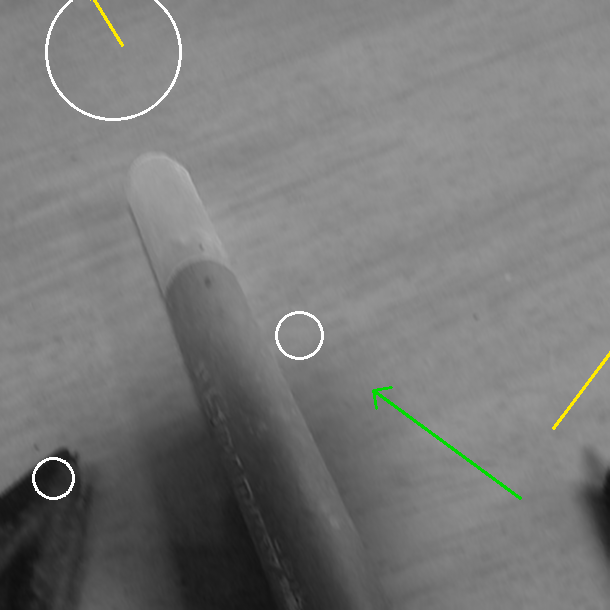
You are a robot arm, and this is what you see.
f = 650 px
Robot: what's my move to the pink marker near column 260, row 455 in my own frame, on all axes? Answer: Should be 1.1 centimeters to the left, 0.5 centimeters up and 0.2 centimeters forward.
